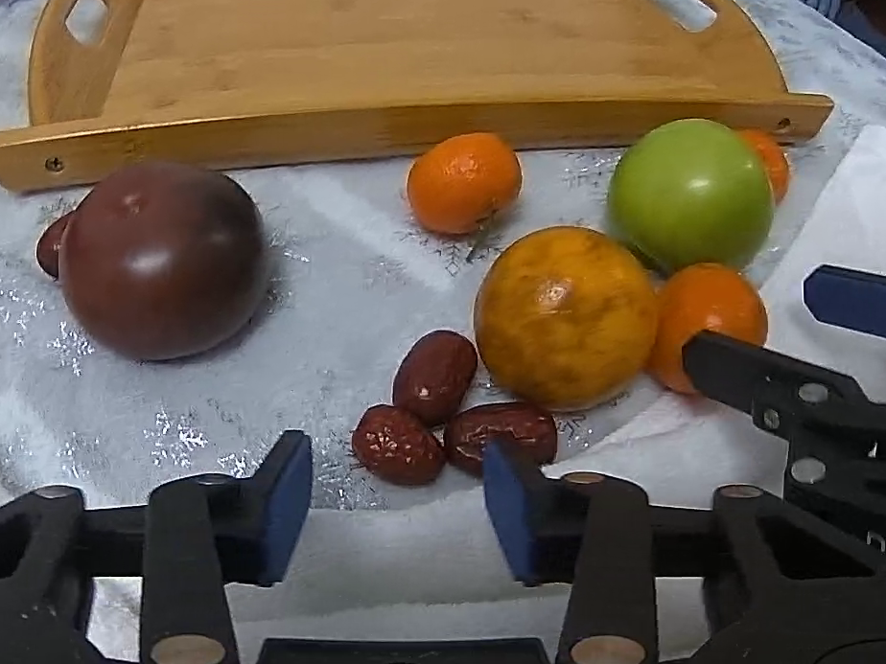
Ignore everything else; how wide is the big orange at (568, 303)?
0.051 meters
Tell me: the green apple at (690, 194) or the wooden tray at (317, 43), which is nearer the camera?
The green apple
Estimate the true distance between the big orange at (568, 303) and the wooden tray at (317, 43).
0.218 meters
